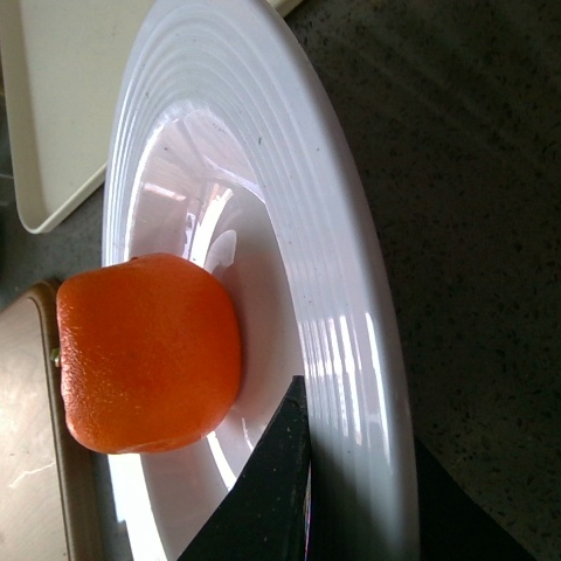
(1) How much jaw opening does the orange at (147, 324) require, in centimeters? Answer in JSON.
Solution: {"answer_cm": 5.6}
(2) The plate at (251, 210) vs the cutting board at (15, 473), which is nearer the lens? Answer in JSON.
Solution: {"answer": "plate"}
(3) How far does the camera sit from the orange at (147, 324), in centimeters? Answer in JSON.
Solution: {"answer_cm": 14.4}
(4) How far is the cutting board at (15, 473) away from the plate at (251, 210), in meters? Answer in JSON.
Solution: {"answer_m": 0.325}
